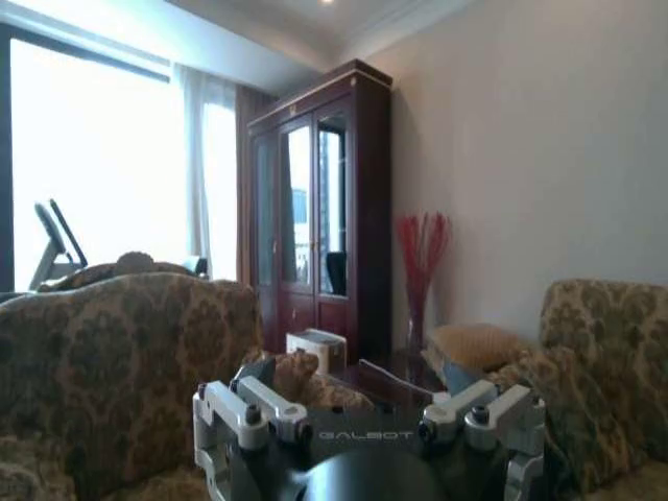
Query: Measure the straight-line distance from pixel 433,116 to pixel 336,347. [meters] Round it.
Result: About 1.4 metres
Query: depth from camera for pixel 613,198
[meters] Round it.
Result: About 1.7 metres
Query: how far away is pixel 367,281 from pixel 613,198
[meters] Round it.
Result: About 1.5 metres
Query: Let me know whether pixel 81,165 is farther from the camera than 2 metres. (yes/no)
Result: Yes
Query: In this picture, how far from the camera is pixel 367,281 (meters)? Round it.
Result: About 2.5 metres
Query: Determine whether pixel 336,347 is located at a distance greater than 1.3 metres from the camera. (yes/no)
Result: Yes
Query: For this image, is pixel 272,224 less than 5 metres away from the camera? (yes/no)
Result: Yes
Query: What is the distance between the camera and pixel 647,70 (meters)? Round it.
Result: About 1.6 metres
